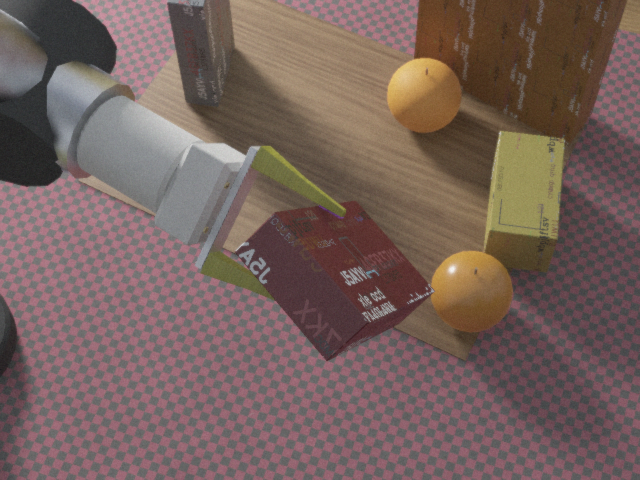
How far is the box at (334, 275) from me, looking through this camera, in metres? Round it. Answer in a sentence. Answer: From the look of it, the box at (334, 275) is 0.7 m from the camera.
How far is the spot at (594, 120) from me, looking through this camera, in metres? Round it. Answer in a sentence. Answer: From the look of it, the spot at (594, 120) is 1.3 m from the camera.
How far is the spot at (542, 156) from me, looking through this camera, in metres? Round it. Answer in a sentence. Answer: From the look of it, the spot at (542, 156) is 1.2 m from the camera.
